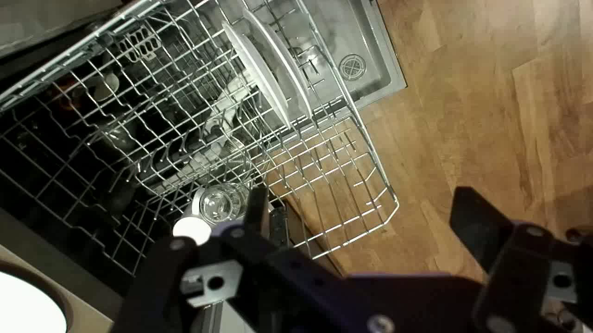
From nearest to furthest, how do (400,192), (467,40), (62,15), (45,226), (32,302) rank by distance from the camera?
(32,302) → (45,226) → (62,15) → (467,40) → (400,192)

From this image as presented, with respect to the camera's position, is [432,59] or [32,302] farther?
[432,59]

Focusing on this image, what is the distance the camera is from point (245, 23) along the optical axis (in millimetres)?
538

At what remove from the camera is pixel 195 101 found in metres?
0.74

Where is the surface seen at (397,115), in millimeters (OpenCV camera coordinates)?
(397, -210, 1372)

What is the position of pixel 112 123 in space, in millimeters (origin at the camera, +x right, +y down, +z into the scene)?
(-370, -87, 676)

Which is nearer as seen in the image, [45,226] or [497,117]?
[45,226]

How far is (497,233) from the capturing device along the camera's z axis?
12.6 centimetres

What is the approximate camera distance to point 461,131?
1422 mm

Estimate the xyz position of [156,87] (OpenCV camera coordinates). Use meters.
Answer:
(-0.289, -0.162, 0.690)

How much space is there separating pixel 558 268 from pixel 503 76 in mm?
1442

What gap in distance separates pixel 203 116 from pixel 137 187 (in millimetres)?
212

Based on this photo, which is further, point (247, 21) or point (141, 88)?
point (141, 88)

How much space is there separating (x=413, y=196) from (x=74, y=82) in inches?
54.79

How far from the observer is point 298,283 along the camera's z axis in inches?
3.29

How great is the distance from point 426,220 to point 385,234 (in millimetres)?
213

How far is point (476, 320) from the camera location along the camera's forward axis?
7.2 cm

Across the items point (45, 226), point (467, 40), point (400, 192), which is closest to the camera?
point (45, 226)

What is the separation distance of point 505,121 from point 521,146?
17.1cm

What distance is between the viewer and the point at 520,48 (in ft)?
4.11

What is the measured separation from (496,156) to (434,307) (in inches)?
64.96

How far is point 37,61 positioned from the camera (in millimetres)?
653

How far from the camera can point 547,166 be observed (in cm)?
155.4
